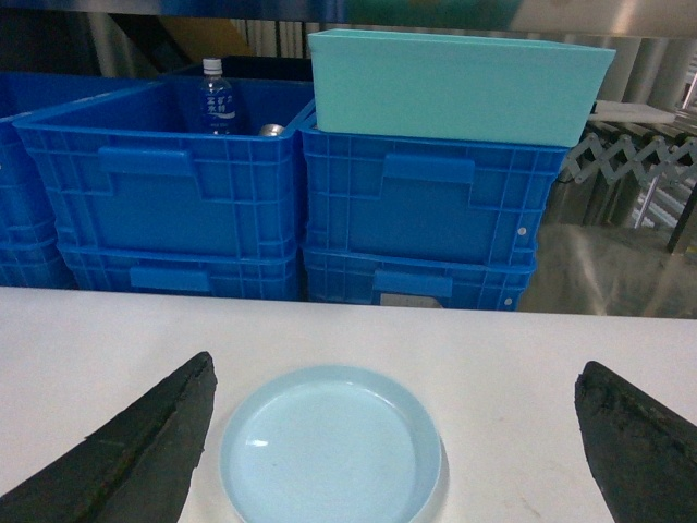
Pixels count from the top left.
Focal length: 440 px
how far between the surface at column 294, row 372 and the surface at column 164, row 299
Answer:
Approx. 23.4 cm.
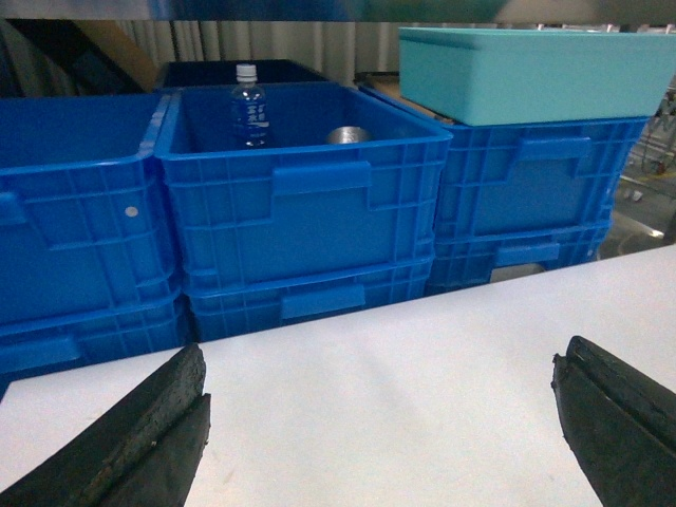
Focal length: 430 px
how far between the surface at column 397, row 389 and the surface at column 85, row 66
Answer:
Approx. 113.3 cm.
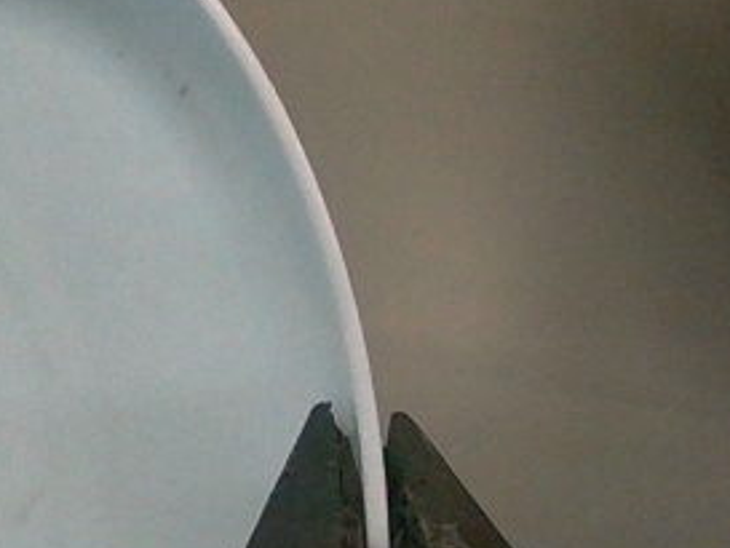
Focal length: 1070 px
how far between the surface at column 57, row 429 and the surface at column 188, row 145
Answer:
Approx. 3.5 cm.
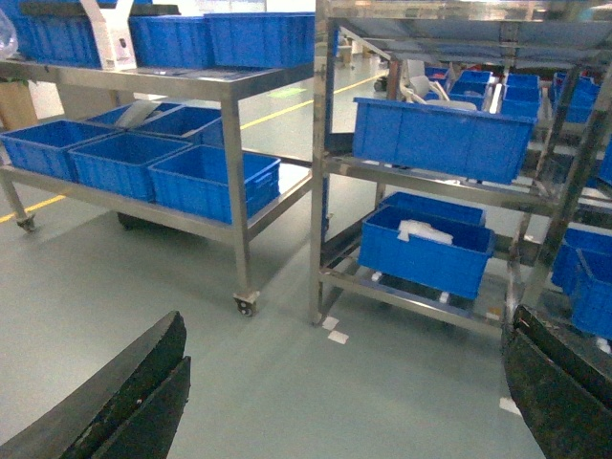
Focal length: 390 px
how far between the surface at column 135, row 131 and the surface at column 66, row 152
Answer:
Approx. 34.0 cm.
